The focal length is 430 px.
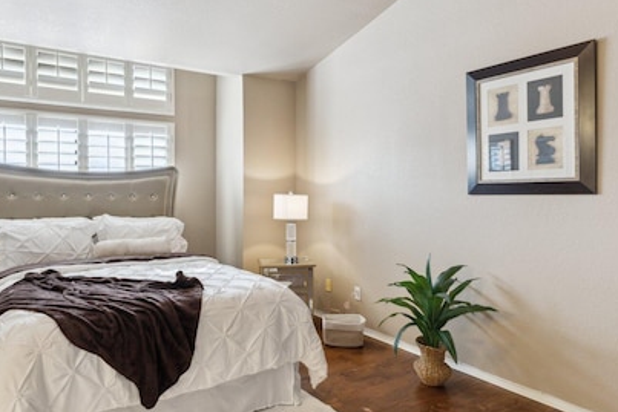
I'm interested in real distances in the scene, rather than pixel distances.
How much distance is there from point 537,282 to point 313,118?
2.58 metres

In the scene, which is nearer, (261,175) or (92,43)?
(92,43)

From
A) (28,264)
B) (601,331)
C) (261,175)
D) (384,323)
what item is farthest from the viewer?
(261,175)

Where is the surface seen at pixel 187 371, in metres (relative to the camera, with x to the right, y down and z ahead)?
(-0.62, 0.83, 2.11)

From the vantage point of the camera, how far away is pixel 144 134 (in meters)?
4.38

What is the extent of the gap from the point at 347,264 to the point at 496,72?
6.79 feet

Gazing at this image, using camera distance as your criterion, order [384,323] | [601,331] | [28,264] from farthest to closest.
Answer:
[384,323]
[28,264]
[601,331]

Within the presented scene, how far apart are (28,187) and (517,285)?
398cm

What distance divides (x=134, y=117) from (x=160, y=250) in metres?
1.60

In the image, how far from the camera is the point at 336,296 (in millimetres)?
4305

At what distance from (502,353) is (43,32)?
13.7 ft

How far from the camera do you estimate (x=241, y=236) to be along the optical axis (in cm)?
444

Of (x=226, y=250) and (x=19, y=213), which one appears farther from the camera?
(x=226, y=250)

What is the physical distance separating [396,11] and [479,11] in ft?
2.45

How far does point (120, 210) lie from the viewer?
410cm

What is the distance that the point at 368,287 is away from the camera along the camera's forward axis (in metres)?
3.93

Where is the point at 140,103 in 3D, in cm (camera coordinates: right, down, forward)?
(-182, -110, 432)

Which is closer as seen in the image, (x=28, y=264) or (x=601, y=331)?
(x=601, y=331)

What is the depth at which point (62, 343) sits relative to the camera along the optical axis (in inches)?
69.8

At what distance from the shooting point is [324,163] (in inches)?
173

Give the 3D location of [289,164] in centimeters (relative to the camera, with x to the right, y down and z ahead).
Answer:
(-25, -47, 474)

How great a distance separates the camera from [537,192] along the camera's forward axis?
2.79 metres

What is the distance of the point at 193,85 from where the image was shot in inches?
184
